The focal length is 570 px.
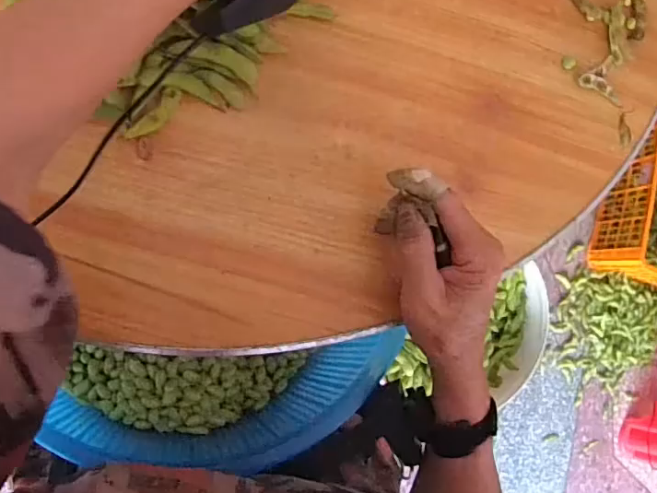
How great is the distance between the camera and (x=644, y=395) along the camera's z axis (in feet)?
4.582

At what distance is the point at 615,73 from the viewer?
1.492 ft

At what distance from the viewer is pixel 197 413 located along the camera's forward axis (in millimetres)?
471

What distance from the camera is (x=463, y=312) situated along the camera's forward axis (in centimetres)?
35.0

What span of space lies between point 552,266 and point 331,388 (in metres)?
0.995

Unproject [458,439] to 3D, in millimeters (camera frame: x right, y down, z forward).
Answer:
(98, 144, 395)

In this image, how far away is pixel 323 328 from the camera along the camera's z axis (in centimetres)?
39.2

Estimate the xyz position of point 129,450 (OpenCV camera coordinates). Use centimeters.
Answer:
(-14.7, 16.6, 40.5)

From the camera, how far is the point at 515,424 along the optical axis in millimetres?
1285

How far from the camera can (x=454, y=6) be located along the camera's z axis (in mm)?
419

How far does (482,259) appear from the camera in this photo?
1.115 feet

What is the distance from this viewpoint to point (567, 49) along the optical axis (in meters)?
0.442

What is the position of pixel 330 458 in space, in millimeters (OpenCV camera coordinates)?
(7, 195, 495)
